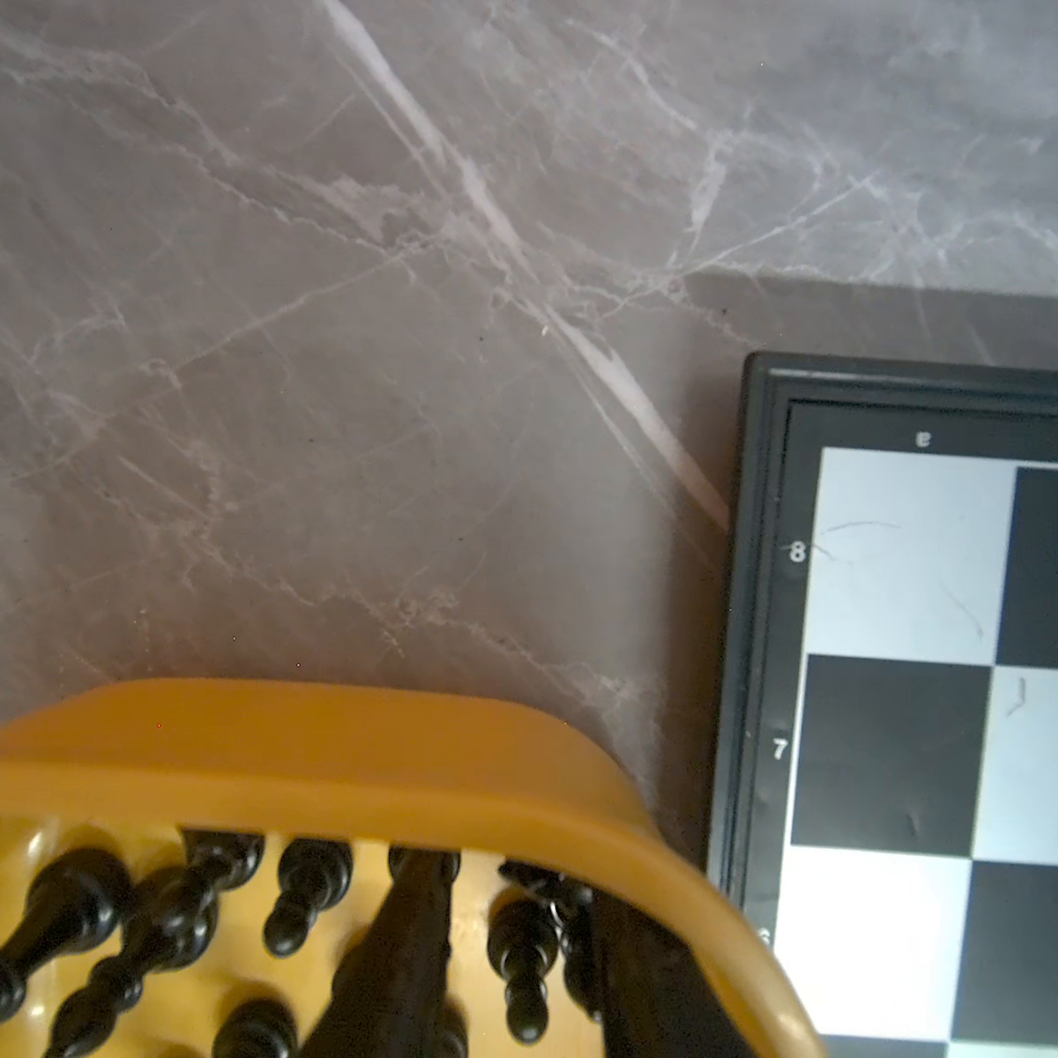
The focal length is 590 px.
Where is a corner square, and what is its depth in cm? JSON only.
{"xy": [893, 718], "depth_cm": 11.3}
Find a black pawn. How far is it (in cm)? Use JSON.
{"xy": [82, 887], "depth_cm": 12.4}
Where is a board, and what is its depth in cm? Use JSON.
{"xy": [1052, 817], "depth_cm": 11.4}
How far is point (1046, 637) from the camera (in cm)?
11.1
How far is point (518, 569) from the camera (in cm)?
13.1
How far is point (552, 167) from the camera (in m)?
0.125
